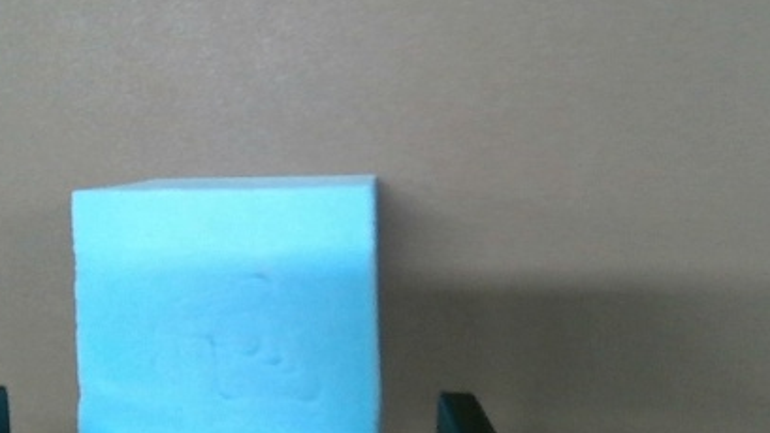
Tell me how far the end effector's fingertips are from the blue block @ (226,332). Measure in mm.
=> 30
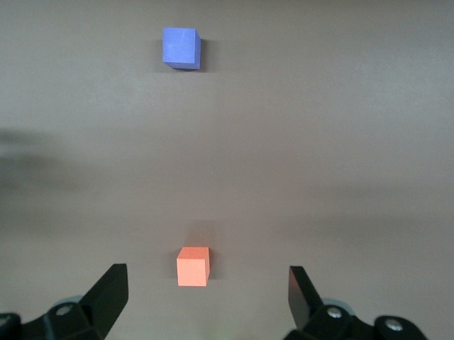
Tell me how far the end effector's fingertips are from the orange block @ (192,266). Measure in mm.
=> 447
